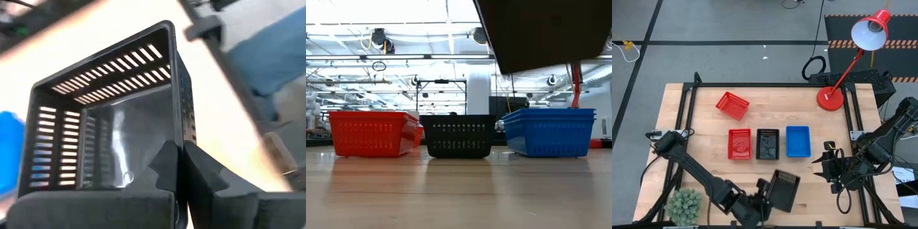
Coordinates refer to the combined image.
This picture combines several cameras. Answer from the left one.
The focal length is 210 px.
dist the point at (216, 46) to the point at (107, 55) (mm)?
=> 201
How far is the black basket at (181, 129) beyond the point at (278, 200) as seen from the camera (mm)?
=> 69
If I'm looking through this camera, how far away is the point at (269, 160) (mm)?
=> 227
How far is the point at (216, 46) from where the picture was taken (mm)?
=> 302
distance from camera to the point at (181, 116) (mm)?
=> 109
